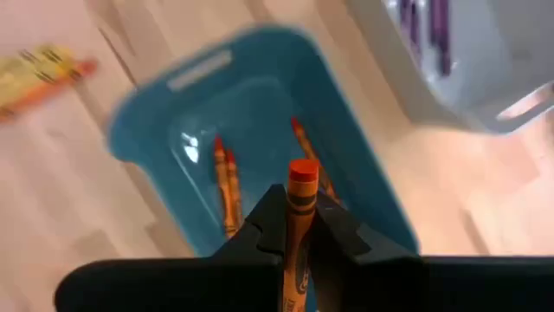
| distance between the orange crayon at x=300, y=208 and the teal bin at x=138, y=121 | 0.148 metres |
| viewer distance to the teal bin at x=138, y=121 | 0.187 metres |
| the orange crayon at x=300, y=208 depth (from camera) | 0.083 metres |
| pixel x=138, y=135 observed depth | 0.193 metres |
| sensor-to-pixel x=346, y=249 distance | 0.063 metres |
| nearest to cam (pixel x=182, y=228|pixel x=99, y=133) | pixel x=182, y=228 |
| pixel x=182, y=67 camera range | 0.170 metres |
